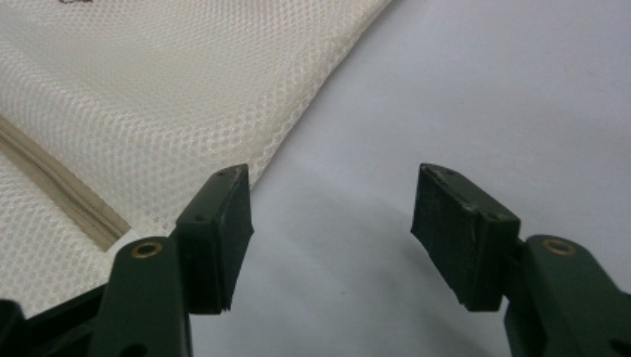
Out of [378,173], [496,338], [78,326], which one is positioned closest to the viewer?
[78,326]

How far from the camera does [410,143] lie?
0.137 meters

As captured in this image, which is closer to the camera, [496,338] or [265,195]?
[496,338]

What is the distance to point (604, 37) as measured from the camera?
14.6 centimetres

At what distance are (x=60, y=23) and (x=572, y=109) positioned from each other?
300mm

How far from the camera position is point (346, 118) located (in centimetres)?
15.0

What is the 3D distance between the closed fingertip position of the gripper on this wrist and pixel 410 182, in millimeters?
34

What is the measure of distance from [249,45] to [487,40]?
0.125 m

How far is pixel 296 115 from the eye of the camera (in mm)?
148

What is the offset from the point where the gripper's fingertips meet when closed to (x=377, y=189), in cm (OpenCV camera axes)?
(1.6, -0.2, 1.8)

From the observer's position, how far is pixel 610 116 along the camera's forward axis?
0.126m

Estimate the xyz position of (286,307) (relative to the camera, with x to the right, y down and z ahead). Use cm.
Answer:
(-1.0, 4.6, 11.4)

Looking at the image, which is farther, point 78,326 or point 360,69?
point 360,69

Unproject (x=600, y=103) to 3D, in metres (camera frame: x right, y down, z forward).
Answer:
(0.115, -0.030, 0.130)

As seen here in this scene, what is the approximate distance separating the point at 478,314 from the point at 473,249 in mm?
46

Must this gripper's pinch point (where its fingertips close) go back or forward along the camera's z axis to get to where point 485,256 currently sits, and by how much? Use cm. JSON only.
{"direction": "back", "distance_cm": 4.4}

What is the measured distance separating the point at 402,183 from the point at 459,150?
27 millimetres

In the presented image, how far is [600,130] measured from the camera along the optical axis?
0.124 m

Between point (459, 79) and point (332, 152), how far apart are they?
69mm

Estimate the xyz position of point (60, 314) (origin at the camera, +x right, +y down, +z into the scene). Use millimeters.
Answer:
(-49, 26, 62)

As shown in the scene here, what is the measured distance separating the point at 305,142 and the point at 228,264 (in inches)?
3.30

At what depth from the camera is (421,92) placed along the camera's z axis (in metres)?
0.149

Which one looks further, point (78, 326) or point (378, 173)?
point (378, 173)

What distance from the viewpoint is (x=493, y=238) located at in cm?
6.8

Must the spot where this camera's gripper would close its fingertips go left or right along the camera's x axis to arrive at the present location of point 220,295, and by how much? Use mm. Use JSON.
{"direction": "left", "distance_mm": 29}

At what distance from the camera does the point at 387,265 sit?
0.115m

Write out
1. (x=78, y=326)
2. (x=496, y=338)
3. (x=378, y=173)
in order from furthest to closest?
(x=378, y=173) > (x=496, y=338) > (x=78, y=326)
